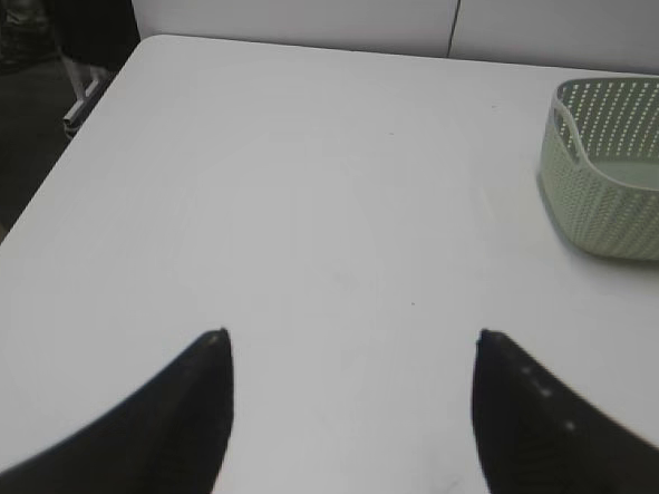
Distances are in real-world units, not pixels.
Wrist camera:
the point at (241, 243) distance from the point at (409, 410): 19.6 cm
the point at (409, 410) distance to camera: 36.3 cm
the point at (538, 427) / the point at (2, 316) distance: 41.7 cm
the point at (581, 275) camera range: 45.0 cm
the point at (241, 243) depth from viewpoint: 46.4 cm
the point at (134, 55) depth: 68.0 cm
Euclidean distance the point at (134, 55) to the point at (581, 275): 56.8 cm
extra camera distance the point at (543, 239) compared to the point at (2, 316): 7.4 cm
